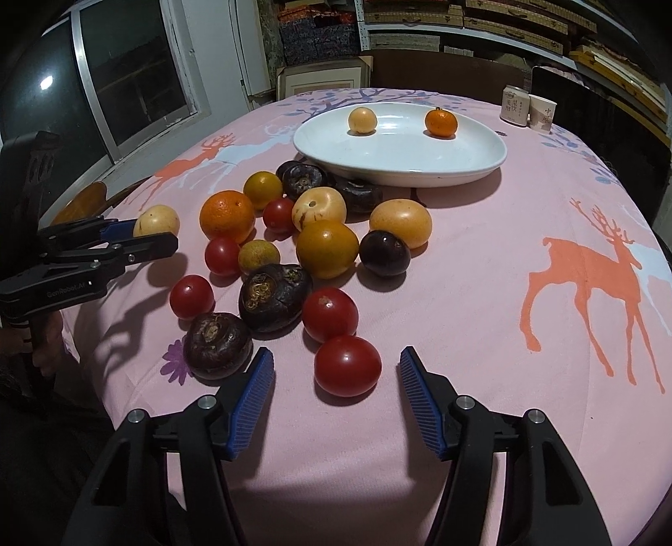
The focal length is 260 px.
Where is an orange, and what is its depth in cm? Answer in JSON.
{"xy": [227, 213], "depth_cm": 17.7}
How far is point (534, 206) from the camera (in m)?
0.199
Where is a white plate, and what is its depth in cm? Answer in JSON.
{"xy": [400, 154], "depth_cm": 26.8}
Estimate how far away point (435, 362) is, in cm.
12.6
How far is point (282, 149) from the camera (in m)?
0.333
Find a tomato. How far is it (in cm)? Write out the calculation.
Pixel: (348, 366)
Endpoints: (314, 366), (381, 366)
Apparent span = 381 - 314 = 67 px
Actual span ≈ 3.0 cm
Depth = focal length × actual span / apparent span = 260 × 3.0 / 67 = 11.6 cm
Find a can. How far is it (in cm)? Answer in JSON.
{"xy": [514, 112], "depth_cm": 36.2}
